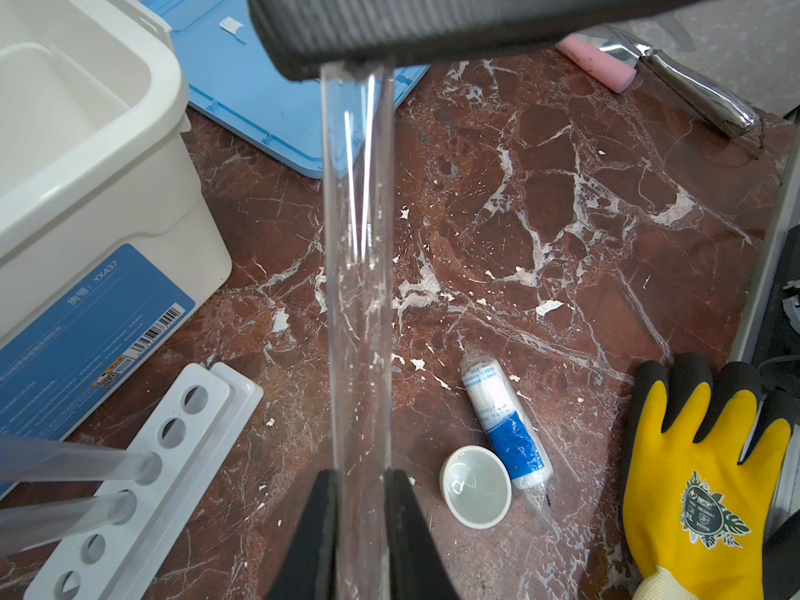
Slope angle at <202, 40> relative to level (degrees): 1
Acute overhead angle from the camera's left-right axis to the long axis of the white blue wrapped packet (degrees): 63
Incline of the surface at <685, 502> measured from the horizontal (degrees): 19
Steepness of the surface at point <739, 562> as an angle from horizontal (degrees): 28
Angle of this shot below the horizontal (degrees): 66
